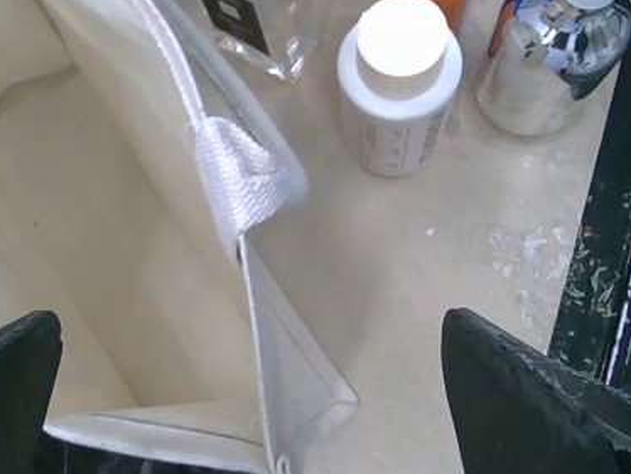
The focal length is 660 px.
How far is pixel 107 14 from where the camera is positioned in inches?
10.24

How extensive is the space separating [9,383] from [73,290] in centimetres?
38.7

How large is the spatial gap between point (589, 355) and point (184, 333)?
0.28 metres

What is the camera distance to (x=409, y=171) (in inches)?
18.46

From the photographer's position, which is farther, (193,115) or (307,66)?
(307,66)

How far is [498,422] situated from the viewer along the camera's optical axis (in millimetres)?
113

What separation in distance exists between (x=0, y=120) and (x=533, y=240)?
16.69 inches

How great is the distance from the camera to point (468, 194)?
1.565 ft

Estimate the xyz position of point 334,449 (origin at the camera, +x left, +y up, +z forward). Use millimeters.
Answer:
(-13, -144, 452)

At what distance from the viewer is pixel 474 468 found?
12.7 cm

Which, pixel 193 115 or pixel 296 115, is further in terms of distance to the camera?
pixel 296 115

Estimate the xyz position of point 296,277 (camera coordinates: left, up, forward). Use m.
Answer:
(0.014, -0.029, 0.476)

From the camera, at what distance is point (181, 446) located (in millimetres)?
184

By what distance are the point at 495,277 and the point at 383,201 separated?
94 mm

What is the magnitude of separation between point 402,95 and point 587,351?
0.752ft

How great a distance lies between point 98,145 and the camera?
50.7 centimetres

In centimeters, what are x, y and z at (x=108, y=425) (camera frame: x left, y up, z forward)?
(6.0, -5.5, 18.9)

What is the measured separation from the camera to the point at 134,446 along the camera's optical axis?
0.18 metres

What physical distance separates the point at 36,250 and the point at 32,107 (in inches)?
4.93

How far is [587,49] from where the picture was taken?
36.7cm
